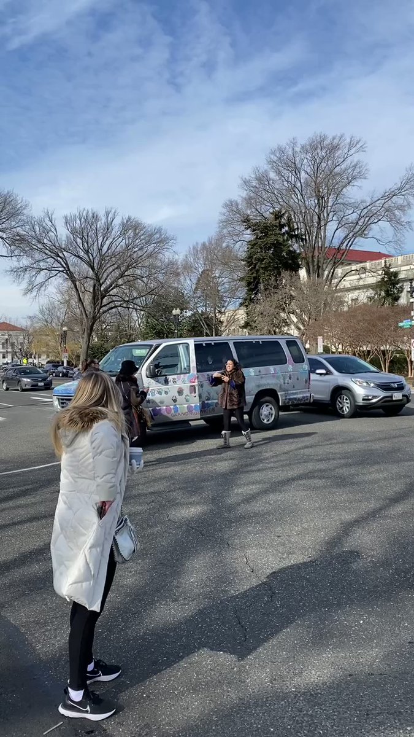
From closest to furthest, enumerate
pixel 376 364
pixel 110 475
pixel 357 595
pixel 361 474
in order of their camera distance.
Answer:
pixel 110 475 → pixel 357 595 → pixel 361 474 → pixel 376 364

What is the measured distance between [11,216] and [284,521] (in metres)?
40.8

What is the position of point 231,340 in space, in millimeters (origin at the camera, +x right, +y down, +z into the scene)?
(513, -584, 12555)

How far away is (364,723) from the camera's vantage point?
2.83 m

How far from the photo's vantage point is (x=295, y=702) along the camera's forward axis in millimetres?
3002

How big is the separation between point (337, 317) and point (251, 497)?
3051 cm

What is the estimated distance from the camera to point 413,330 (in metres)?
32.6

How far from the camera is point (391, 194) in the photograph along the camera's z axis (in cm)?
4672

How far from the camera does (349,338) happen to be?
35.7 m

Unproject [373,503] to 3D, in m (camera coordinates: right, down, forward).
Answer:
(1.86, 1.50, 6.70)

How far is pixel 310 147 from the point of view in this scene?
1811 inches

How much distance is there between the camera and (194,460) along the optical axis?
9.71 metres

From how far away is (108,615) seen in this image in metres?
4.09

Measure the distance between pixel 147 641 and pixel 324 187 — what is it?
46.0 metres

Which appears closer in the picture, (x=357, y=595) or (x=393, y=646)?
(x=393, y=646)

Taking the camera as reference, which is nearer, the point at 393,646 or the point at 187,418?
the point at 393,646

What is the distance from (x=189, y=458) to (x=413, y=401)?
12857 millimetres

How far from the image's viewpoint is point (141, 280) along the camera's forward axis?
46906 millimetres

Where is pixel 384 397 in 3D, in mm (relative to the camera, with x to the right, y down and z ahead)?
(4301, 707, 14555)

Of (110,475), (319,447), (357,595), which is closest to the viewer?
(110,475)

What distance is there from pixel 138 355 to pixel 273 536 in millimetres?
6712

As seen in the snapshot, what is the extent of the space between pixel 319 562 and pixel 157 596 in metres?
1.40
